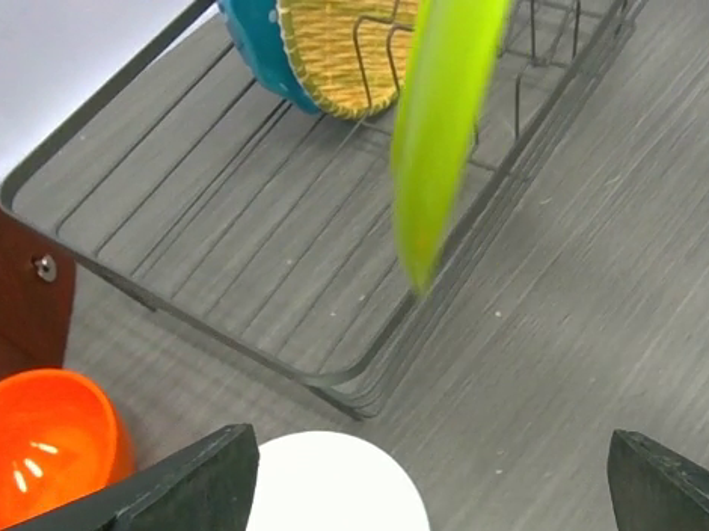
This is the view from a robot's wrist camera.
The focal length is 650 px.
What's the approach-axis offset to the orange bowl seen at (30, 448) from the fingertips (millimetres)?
Approximately 121 mm.

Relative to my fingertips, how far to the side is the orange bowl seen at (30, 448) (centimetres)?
Left 23.4 cm.

